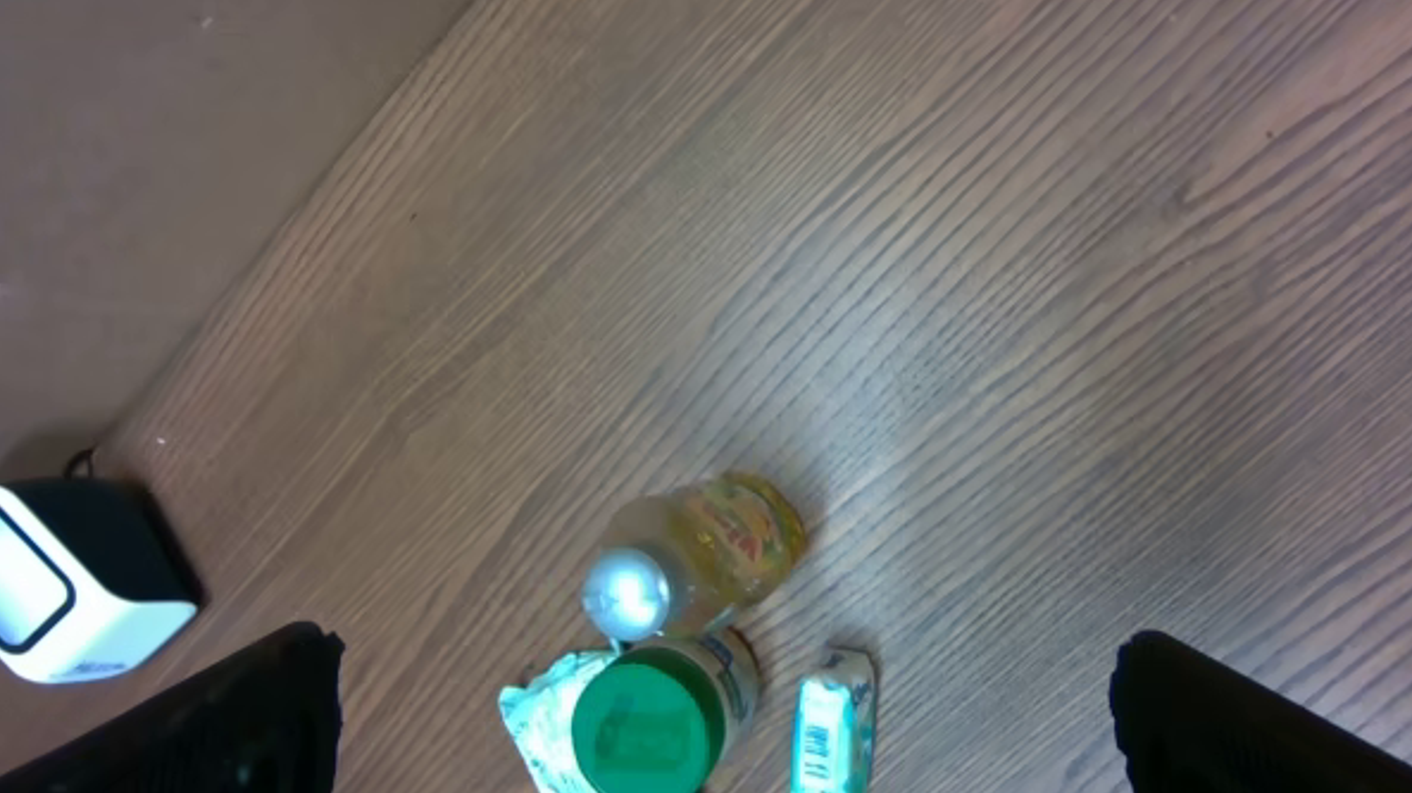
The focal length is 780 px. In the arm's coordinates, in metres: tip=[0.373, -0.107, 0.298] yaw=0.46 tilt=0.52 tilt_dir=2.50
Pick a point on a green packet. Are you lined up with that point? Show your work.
Green packet: pixel (834, 710)
Where the gripper would land: (901, 475)
Gap right in the picture ≈ -0.026 m
Gap up in the picture ≈ -0.102 m
Picture right, in the arm's axes = (cos(yaw), sin(yaw)) = (cos(0.46), sin(0.46)) = (0.896, 0.444)
Picture up, in the arm's axes = (-sin(yaw), cos(yaw)) = (-0.444, 0.896)
Move = gap right · picture right + gap up · picture up = -0.026 · (0.896, 0.444) + (-0.102) · (-0.444, 0.896) = (0.022, -0.103) m
New position = tip + move = (0.373, -0.107) + (0.022, -0.103) = (0.395, -0.210) m
Length of the move = √(0.022² + (-0.103)²) = 0.105 m
Lined up (within 0.02 m)? 0.105 ≥ 0.02, so no
